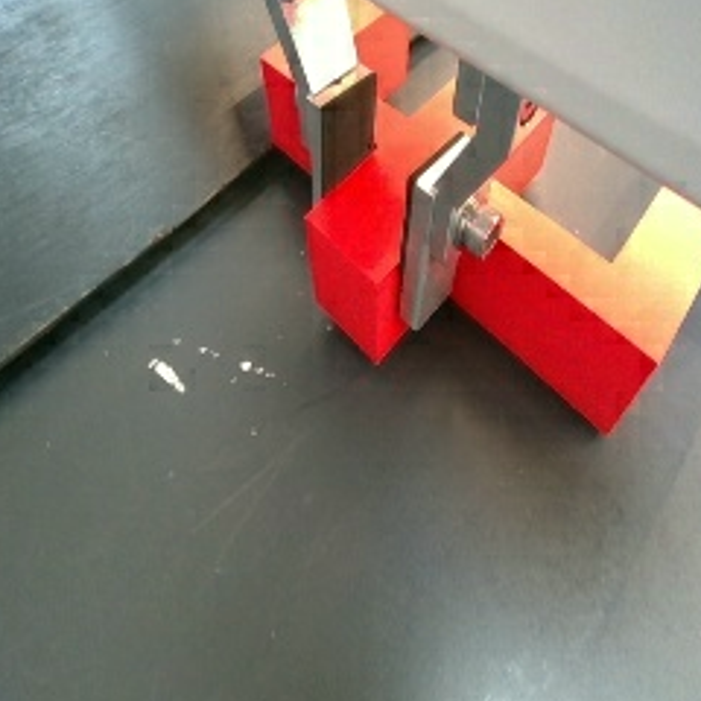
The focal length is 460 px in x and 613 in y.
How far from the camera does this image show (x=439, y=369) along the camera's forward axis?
15.4 cm

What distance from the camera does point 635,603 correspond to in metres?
0.118

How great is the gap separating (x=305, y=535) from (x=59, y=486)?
79 millimetres

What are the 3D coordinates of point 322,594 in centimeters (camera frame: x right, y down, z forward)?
(-0.7, 4.9, 12.3)

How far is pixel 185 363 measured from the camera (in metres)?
0.161

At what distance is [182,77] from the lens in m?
0.184

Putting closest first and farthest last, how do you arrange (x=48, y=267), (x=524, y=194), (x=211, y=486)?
(x=211, y=486) < (x=48, y=267) < (x=524, y=194)

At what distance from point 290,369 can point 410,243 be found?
0.055 meters

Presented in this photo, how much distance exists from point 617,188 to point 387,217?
4.46 inches

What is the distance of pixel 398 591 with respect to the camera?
4.81 inches

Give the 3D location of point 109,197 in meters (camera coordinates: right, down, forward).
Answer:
(-0.091, -0.043, 0.171)

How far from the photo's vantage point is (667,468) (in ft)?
0.439

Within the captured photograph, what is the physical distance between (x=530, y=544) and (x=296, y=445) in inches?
2.81

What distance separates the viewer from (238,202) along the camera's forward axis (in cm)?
20.0

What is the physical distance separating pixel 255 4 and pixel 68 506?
168mm

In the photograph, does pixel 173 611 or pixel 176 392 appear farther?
pixel 176 392

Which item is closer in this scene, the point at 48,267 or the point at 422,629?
the point at 422,629

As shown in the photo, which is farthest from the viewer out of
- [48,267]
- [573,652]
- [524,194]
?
[524,194]

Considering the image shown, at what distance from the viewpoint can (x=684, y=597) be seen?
0.118 meters

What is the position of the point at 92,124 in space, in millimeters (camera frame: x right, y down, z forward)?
(-96, -63, 169)

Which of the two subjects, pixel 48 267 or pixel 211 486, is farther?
pixel 48 267

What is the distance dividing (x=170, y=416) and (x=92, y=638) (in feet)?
0.171

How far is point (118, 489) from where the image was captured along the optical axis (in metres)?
0.140
